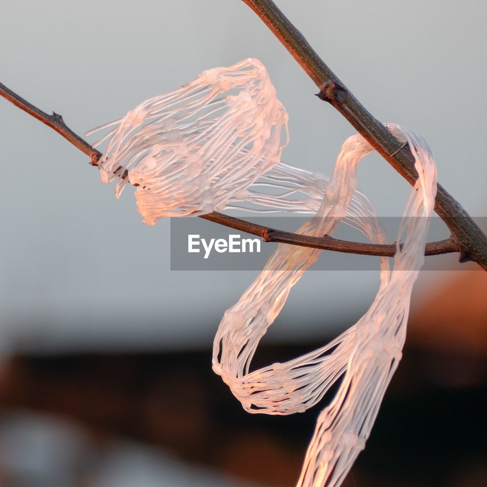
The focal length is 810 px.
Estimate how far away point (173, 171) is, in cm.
26.6
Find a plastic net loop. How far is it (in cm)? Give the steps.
Position in the image: (198, 142)
Edges: (104, 181), (278, 101)
Size in the image = √((278 − 104)² + (181 − 101)²) = 192 px
Physical size ≈ 6.5 cm
Distance from the camera = focal length × physical size ÷ size in the image = 810 × 6.5 ÷ 192 = 27.4 cm
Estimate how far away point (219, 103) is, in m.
0.288
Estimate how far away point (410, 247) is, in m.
0.252
